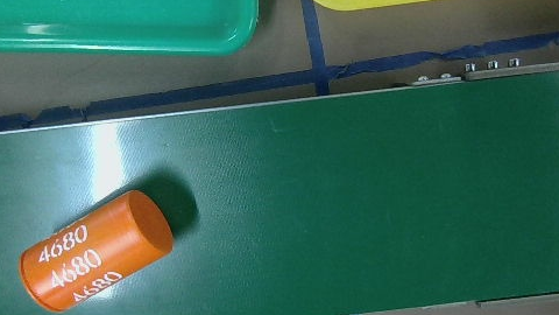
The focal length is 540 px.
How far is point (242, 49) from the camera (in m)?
0.400
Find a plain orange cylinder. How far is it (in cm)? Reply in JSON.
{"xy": [122, 236], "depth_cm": 33.3}
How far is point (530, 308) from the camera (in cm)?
45.4
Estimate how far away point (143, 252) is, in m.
0.338
